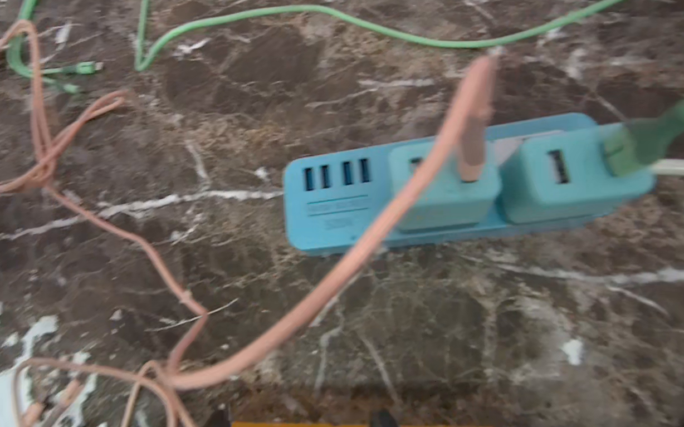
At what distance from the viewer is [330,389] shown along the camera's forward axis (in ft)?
0.722

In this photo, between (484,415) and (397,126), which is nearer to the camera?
(484,415)

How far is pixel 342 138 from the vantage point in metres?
0.243

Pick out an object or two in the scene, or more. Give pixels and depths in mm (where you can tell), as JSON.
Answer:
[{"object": "green cable", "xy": [306, 10]}, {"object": "blue power strip", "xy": [343, 199], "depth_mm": 205}]

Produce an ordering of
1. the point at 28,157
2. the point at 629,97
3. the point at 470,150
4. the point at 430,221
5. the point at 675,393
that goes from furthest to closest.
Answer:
the point at 28,157 > the point at 629,97 > the point at 675,393 > the point at 430,221 > the point at 470,150

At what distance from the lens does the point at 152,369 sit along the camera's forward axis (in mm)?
234

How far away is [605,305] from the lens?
211 mm

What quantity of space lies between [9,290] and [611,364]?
38.1 centimetres

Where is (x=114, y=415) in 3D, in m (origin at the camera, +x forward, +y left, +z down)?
(0.233, 0.145, 0.118)

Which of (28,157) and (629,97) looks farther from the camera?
(28,157)

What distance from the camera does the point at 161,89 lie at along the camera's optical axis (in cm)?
26.8

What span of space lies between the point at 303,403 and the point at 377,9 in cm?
24.1

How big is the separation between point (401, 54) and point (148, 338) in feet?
0.790

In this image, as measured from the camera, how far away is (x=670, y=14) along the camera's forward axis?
23.1cm

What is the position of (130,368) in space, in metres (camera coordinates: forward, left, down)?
(0.236, 0.138, 0.093)

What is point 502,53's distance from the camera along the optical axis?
0.239 metres

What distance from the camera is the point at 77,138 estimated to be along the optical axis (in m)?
0.272

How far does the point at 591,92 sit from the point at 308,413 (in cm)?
23.5
